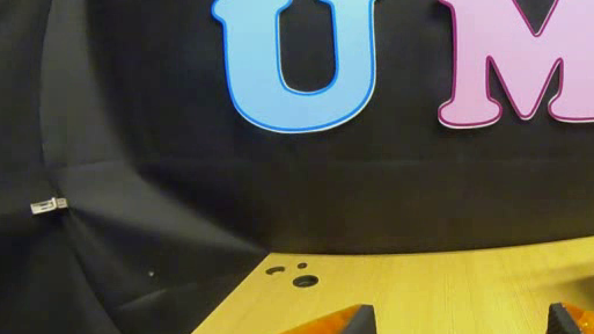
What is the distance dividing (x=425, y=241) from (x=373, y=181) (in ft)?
0.627

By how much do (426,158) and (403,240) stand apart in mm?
217

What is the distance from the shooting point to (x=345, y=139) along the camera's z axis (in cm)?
68.7

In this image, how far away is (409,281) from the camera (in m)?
0.653

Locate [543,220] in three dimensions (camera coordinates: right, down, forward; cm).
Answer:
(49.3, 13.7, 63.0)

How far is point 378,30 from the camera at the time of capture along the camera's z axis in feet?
1.994

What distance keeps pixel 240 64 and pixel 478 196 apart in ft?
1.791

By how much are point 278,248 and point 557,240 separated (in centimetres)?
63.1

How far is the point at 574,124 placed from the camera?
0.542 metres

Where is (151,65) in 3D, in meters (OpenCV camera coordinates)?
(-0.339, -0.228, 0.744)

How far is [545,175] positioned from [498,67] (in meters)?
0.263

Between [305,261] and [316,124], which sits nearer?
[316,124]

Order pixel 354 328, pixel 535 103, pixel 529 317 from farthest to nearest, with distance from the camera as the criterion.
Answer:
pixel 535 103
pixel 529 317
pixel 354 328

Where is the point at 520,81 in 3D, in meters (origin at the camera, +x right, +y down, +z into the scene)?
(0.386, -0.175, 0.551)

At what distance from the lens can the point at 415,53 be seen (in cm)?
60.0

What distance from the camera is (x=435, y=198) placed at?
0.683m

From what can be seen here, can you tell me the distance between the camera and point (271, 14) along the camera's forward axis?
2.112ft

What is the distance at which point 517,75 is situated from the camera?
55.0cm

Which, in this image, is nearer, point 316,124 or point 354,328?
point 354,328

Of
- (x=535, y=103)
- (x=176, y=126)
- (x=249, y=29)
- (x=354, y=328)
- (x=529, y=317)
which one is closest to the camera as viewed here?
(x=354, y=328)

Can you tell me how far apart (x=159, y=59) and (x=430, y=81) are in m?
0.564

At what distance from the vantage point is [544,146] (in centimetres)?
57.6

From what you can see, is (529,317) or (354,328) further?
(529,317)
